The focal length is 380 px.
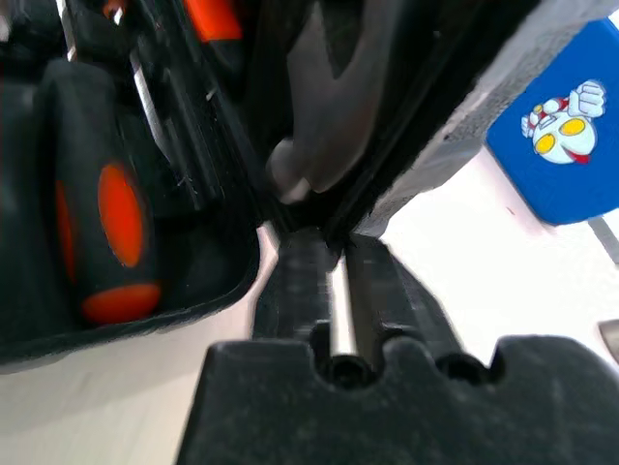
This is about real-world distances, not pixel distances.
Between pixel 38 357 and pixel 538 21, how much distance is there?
0.419 feet

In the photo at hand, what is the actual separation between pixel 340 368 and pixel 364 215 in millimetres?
41

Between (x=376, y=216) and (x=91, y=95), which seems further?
(x=91, y=95)

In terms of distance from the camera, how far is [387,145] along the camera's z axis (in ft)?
0.281

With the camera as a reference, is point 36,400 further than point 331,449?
Yes

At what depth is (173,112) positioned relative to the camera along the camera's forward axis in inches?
5.97

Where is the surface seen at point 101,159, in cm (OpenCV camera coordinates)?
(-6.6, -2.2, 12.2)

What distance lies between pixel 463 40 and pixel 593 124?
0.510 metres

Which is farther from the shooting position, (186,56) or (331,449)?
(186,56)

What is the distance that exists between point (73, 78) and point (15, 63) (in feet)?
0.117

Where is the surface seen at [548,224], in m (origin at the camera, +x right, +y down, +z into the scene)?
(0.323, -0.005, 0.493)

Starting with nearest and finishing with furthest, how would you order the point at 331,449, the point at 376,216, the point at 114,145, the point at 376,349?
the point at 331,449
the point at 376,349
the point at 376,216
the point at 114,145

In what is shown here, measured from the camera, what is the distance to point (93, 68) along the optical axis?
143 mm

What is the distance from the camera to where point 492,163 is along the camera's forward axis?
49.8 cm

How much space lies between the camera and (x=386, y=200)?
0.090 m

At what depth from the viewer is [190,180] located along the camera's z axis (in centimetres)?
14.8

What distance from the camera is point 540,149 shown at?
1.593ft

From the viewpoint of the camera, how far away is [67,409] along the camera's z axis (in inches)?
4.18

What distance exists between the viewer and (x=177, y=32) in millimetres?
150

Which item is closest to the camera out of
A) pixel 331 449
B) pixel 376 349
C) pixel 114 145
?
pixel 331 449

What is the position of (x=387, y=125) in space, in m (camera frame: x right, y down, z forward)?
(0.019, -0.023, 0.086)

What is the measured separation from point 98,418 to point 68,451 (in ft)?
0.034
